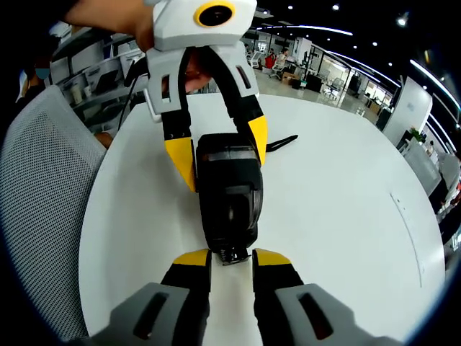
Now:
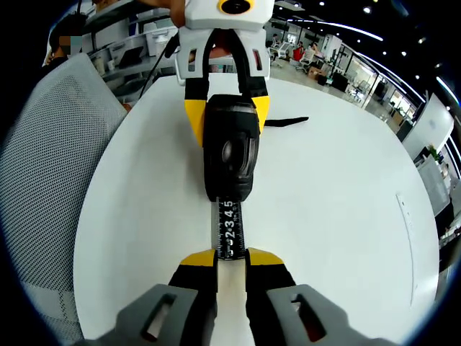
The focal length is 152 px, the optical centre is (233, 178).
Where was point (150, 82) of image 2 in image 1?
[128, 108]
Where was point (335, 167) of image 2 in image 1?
[331, 182]
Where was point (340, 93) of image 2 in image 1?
[315, 94]
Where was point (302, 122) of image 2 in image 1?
[293, 140]
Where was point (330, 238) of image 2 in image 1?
[339, 256]
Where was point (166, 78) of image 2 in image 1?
[142, 107]
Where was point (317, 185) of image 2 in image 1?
[318, 207]
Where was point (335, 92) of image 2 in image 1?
[310, 94]
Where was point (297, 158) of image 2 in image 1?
[294, 182]
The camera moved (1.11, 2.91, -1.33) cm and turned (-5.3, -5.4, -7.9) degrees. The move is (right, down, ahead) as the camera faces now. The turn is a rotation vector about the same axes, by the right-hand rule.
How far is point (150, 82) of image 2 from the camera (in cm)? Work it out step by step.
In image 1: (128, 108)
Lens distortion: too large to triangulate
Estimated depth ≈ 111.2 cm
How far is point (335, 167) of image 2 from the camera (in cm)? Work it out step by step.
In image 1: (331, 182)
Lens distortion: too large to triangulate
Estimated depth ≈ 20.8 cm
